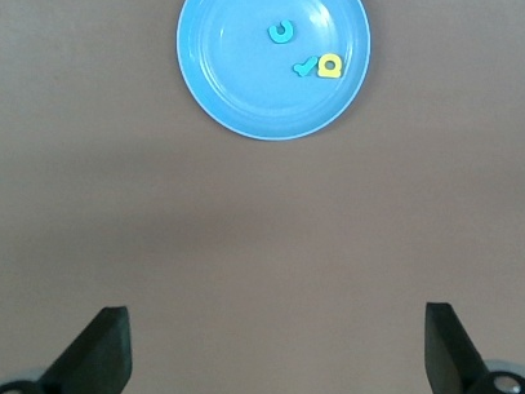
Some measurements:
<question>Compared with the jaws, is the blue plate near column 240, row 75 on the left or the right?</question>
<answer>left</answer>
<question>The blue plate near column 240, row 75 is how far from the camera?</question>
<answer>53.5cm</answer>
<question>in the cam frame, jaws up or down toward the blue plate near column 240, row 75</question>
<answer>up</answer>
